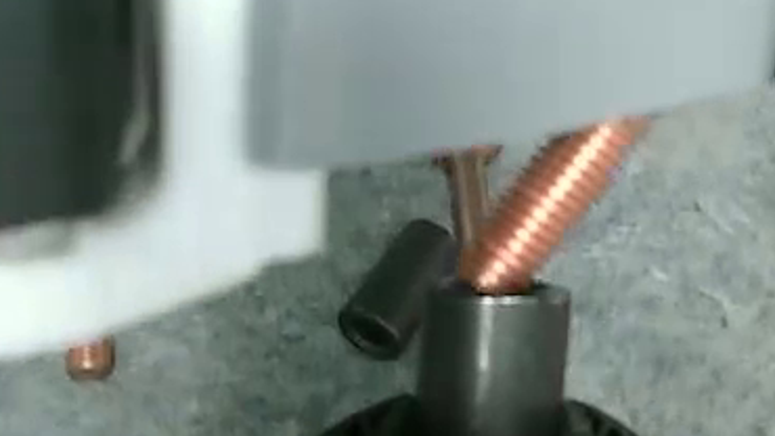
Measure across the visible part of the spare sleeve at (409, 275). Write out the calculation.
Actual size ≈ 3.9 cm
Endpoints: (359, 351), (442, 227)
Size in pixels = √((442 - 359)² + (351 - 227)²) = 149 px
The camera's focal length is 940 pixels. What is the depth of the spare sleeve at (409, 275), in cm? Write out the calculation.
Distance = focal length · actual size / size in pixels = 940 · 3.9 / 149 = 24.6 cm
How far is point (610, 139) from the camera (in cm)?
11.8
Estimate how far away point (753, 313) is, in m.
0.264
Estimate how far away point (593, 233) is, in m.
0.271
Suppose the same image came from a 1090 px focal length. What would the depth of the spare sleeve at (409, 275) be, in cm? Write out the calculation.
Distance = focal length · actual size / size in pixels = 1090 · 3.9 / 149 = 28.5 cm
